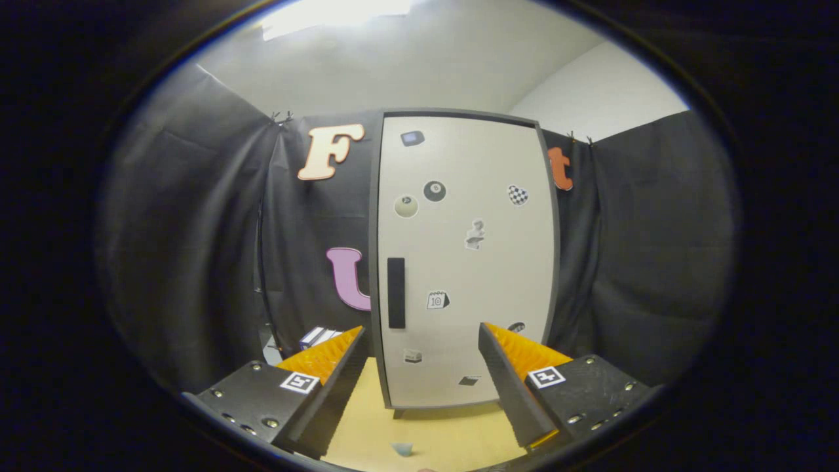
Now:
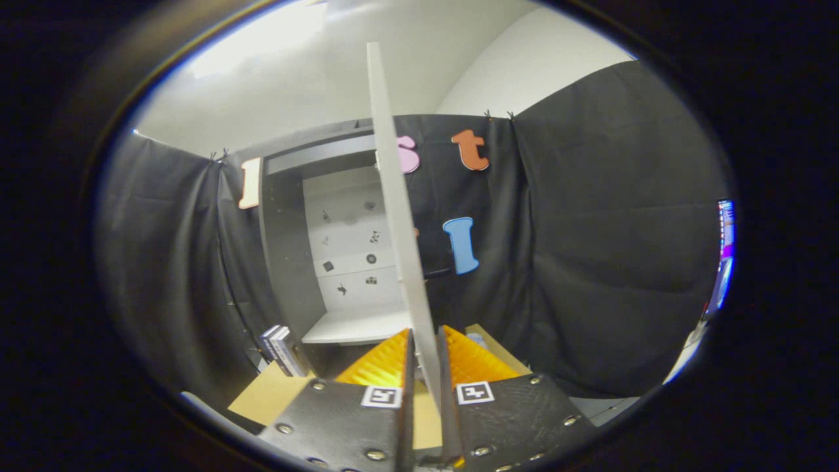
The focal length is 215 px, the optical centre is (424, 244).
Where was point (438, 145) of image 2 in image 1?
hidden
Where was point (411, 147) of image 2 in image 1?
hidden
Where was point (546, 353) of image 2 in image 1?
hidden
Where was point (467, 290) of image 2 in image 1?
hidden
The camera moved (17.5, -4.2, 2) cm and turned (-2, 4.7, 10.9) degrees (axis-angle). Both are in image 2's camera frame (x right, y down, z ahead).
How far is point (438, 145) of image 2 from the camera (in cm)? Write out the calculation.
In image 1: hidden, so can't triangulate
Depth by eye ≈ 95.3 cm
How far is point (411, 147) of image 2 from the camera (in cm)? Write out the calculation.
In image 1: hidden, so can't triangulate
Depth by eye ≈ 91.8 cm
